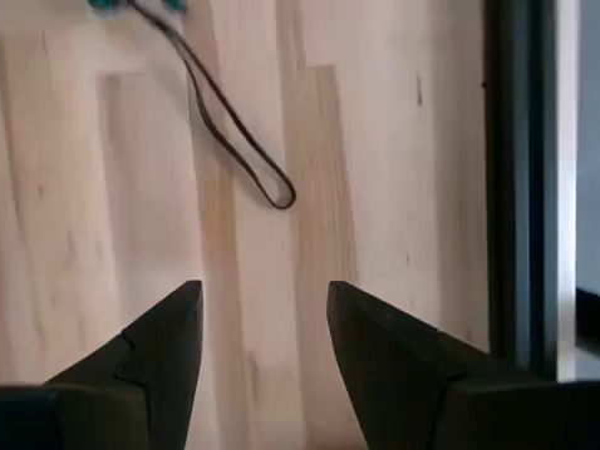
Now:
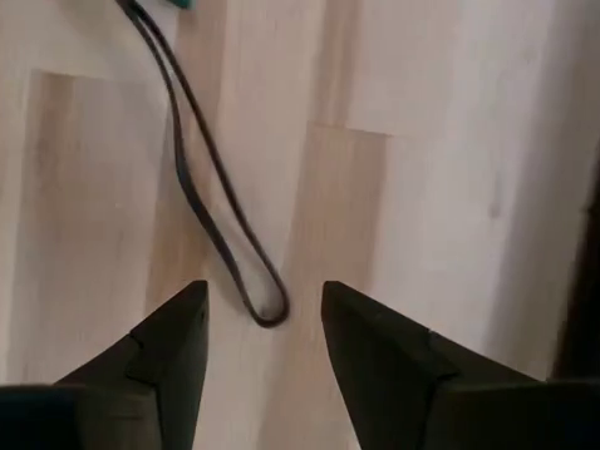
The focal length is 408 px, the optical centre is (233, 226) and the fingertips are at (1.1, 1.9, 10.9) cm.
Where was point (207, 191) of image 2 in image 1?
[224, 125]
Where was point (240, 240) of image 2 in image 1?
[254, 156]
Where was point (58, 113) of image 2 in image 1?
[116, 102]
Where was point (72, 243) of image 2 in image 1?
[143, 186]
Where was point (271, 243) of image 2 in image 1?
[274, 154]
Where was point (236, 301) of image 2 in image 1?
[260, 198]
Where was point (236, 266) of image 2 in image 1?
[255, 175]
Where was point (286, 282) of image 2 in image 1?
[290, 178]
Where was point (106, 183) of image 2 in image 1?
[157, 139]
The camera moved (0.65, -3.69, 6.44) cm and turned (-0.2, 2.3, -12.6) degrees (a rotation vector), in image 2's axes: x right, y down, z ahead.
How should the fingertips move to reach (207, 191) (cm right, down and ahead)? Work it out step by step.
Same point in image 1: (224, 125)
Lens distortion: small
Corrected for the turn = (224, 125) rotated by (0.2, -2.3, 12.6) degrees = (230, 122)
Disparity in y = 122 - 191 = -69 px
Pixels from centre = 122 - 226 = -104 px
Depth = (focal length · move down - pixels from centre · move ahead) / disparity = (408 · (-3.69) - (-104) · 6.44) / (-69) = (-1505.52 - (-669.76)) / (-69) = -835.76 / (-69) = 12.1 cm
Right of the camera = (x - centre x) · depth / focal length = (207 - 233) · 12.1 / 408 = -0.8 cm
Down from the camera = (y - centre y) · depth / focal length = (191 - 226) · 12.1 / 408 = -1.0 cm
Offset = (right, down, depth) - fingertips = (-0.8, -1.0, 12.1) - (1.1, 1.9, 10.9) = (-1.9, -2.9, 1.2) cm
Would the fingertips close on that exact spot? no
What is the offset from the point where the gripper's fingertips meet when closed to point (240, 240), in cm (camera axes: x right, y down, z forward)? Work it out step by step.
Same point in image 1: (254, 156)
Lens distortion: small
Corrected for the turn = (254, 156) rotated by (0.2, -2.3, 12.6) degrees = (253, 159)
Disparity in y = 159 - 240 = -81 px
Pixels from centre = 159 - 226 = -67 px
Depth = (focal length · move down - pixels from centre · move ahead) / disparity = (408 · (-3.69) - (-67) · 6.44) / (-81) = (-1505.52 - (-431.48)) / (-81) = -1074.04 / (-81) = 13.3 cm
Right of the camera = (x - centre x) · depth / focal length = (240 - 233) · 13.3 / 408 = 0.2 cm
Down from the camera = (y - centre y) · depth / focal length = (240 - 226) · 13.3 / 408 = 0.5 cm
Offset = (right, down, depth) - fingertips = (0.2, 0.5, 13.3) - (1.1, 1.9, 10.9) = (-0.9, -1.4, 2.4) cm
Would the fingertips close on that exact spot? no
